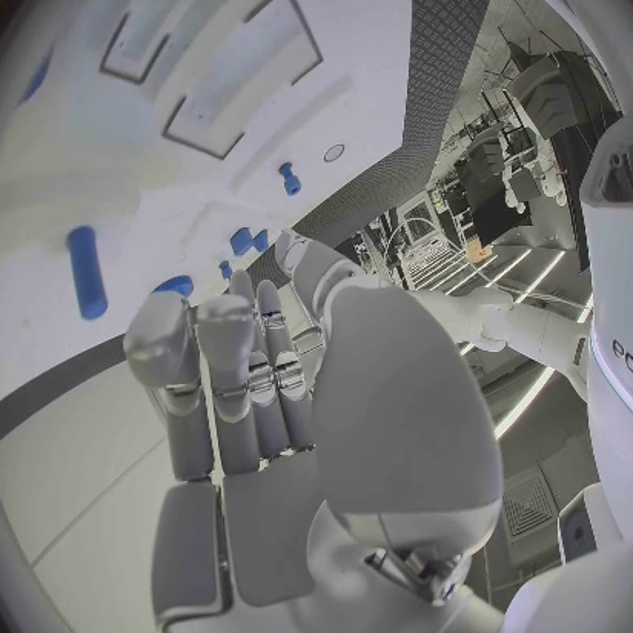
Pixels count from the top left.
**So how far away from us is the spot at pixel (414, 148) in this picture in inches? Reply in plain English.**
The camera depth at the spot at pixel (414, 148) is 9.9 inches.

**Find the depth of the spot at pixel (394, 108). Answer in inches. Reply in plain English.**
The range from the camera to the spot at pixel (394, 108) is 5.7 inches.

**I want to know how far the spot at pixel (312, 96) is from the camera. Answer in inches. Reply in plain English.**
The z-distance from the camera to the spot at pixel (312, 96) is 4.1 inches.

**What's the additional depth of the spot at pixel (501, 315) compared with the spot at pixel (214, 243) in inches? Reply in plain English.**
The distance from the camera to the spot at pixel (501, 315) exceeds that to the spot at pixel (214, 243) by 5.3 inches.

